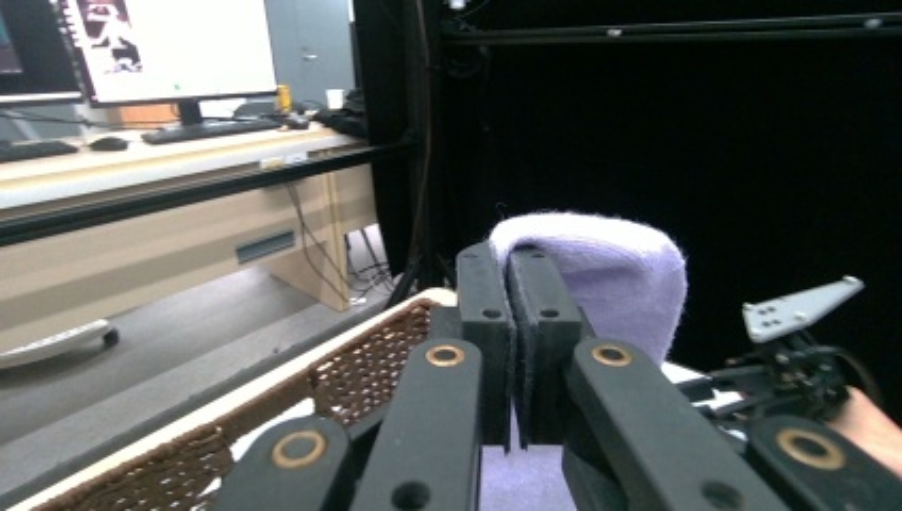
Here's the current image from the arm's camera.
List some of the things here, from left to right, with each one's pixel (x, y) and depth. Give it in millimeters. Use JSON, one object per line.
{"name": "black keyboard", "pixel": [18, 152], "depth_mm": 1319}
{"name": "wooden desk", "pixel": [56, 284], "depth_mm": 1227}
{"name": "black computer mouse", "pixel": [105, 143], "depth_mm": 1422}
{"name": "computer monitor", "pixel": [184, 54], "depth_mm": 1648}
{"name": "black keyboard", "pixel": [207, 130], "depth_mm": 1624}
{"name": "black computer mouse", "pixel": [292, 122], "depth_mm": 1804}
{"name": "brown wicker basket", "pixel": [360, 375], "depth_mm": 456}

